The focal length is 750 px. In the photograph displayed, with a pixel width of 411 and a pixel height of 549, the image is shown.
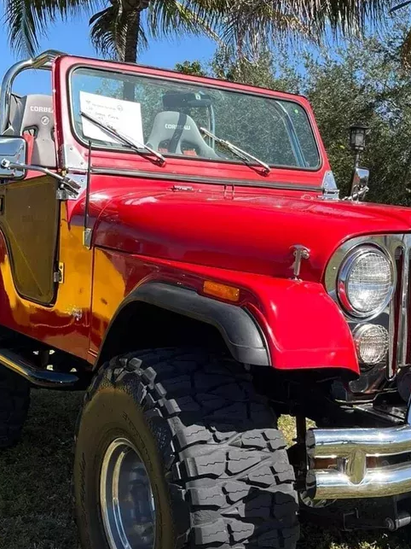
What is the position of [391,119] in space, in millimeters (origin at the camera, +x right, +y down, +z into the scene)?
(4229, -3523, 16689)

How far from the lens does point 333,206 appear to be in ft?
8.99

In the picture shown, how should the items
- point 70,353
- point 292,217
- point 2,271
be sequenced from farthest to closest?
1. point 2,271
2. point 70,353
3. point 292,217

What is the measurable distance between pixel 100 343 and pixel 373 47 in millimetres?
15199

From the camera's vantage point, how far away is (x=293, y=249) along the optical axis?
7.48 ft

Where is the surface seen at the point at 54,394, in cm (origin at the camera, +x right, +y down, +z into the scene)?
(-112, 89, 560)

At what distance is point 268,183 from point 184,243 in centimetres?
118

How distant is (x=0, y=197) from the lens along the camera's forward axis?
3.89 meters

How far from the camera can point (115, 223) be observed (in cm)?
285

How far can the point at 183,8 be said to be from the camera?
1310cm

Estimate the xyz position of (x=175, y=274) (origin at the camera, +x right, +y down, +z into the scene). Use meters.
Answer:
(-0.10, 0.00, 2.41)

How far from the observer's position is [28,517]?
134 inches

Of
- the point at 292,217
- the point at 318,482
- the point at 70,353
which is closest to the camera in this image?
the point at 318,482

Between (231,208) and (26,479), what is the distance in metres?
2.04

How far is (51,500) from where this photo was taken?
361 centimetres

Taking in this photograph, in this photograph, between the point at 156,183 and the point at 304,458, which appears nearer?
the point at 304,458

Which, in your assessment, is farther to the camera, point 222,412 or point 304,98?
point 304,98

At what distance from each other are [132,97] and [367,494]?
224cm

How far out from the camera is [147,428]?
224cm

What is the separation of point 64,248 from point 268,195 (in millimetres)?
928

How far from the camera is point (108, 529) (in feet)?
8.31

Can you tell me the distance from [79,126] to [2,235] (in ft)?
2.84

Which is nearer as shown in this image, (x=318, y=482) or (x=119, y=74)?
(x=318, y=482)
